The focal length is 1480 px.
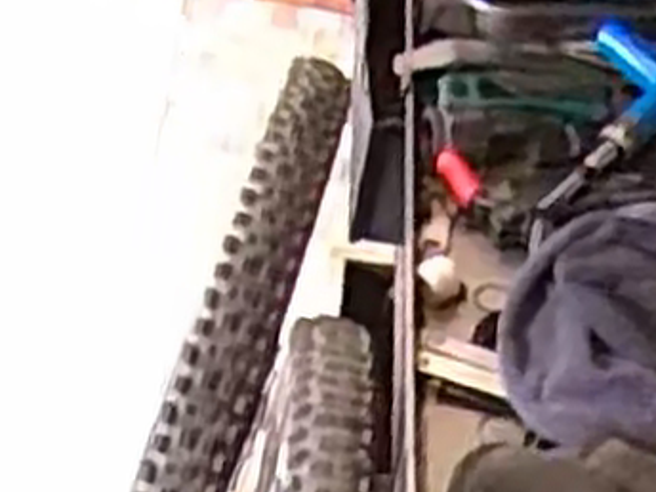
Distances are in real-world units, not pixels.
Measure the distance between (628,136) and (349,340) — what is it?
0.30 metres

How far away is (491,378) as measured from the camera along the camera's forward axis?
0.74 metres

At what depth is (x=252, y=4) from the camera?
2471 millimetres

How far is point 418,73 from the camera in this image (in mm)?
901

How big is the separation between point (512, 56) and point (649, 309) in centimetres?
29.1

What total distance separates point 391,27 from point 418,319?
31.7cm

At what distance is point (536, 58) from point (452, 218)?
0.507 feet

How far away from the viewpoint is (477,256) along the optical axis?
0.82 metres

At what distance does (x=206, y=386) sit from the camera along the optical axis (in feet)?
3.67

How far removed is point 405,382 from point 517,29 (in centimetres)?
28.2

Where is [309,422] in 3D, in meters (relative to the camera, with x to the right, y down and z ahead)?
(-0.012, 0.118, 0.988)

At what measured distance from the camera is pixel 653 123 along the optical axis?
883 millimetres

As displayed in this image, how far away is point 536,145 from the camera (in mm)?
866

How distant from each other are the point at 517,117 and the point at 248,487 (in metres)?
0.77

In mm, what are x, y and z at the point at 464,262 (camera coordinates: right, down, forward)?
(76, 9, 825)

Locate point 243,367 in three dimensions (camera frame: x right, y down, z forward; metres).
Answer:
(-0.064, 0.092, 1.127)

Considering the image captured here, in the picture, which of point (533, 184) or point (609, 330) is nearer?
point (609, 330)

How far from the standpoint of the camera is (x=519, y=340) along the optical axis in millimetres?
706

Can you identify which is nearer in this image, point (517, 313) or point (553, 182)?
point (517, 313)

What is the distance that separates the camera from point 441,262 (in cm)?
79.3

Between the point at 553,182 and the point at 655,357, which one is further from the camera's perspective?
the point at 553,182
